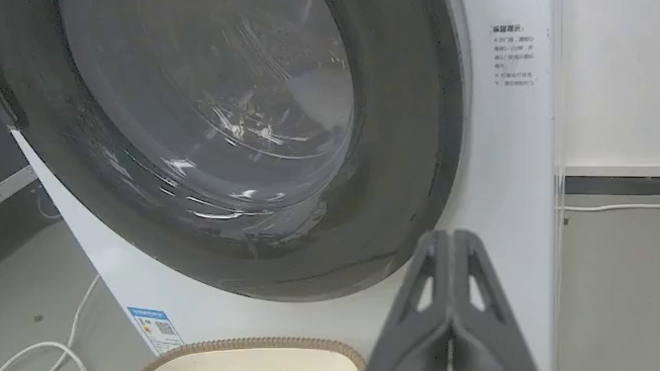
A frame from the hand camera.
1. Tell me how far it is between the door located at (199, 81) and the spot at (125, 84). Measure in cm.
8.7 cm
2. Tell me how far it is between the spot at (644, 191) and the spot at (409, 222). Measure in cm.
72.3 cm
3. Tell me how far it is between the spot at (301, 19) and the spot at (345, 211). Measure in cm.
17.0 cm
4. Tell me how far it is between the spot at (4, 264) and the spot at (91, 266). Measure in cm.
26.4 cm
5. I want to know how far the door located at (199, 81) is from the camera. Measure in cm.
54.8 cm
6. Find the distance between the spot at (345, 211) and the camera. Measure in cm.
45.1 cm
